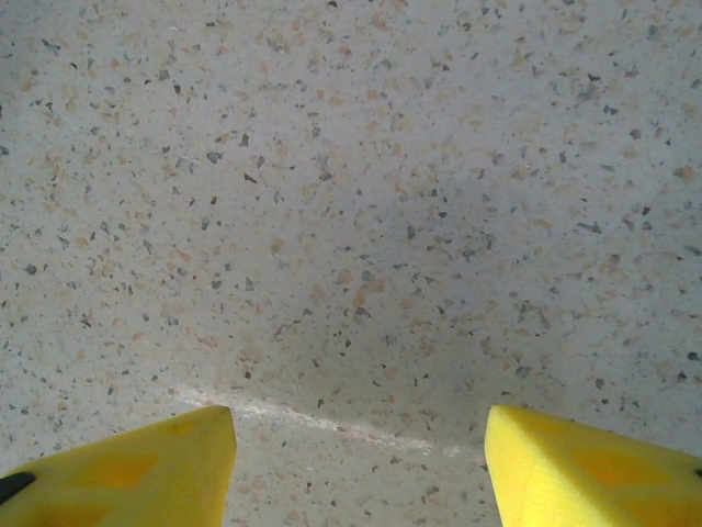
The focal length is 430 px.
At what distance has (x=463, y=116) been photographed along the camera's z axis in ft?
0.337

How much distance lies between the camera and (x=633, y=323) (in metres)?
0.100

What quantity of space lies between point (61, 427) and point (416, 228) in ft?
0.418

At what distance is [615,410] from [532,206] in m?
0.053

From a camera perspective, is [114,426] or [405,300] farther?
[114,426]

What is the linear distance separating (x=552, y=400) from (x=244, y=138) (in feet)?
0.339

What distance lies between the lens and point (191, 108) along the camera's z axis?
0.381 feet

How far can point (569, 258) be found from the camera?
10.2cm

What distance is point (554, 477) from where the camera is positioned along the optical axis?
6.3 cm

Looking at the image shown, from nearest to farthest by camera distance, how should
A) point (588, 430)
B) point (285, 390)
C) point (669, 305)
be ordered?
point (588, 430), point (669, 305), point (285, 390)

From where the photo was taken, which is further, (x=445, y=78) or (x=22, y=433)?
(x=22, y=433)

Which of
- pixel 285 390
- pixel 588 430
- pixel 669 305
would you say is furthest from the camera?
pixel 285 390

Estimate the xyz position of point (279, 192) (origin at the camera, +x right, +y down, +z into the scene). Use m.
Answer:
(-0.019, -0.020, 0.114)

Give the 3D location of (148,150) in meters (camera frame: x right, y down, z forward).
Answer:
(-0.057, -0.033, 0.120)

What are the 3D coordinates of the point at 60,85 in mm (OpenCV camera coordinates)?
(-85, -53, 123)

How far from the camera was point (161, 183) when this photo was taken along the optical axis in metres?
0.120

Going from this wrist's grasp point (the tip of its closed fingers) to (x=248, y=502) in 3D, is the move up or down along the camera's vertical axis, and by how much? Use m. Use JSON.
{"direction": "down", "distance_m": 0.034}

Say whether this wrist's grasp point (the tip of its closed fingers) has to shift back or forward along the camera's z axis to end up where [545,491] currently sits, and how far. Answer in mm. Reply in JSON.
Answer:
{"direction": "back", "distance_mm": 27}

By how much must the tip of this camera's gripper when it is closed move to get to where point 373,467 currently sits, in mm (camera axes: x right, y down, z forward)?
(4, 20, 23)

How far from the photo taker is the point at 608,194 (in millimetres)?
99

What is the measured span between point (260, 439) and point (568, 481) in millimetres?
86

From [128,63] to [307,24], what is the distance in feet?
0.171

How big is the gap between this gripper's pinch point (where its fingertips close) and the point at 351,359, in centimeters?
2.4

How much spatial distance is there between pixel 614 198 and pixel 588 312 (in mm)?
27

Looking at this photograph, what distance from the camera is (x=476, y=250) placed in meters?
0.106

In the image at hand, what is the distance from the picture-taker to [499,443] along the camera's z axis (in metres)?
0.085

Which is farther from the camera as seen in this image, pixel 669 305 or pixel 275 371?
pixel 275 371
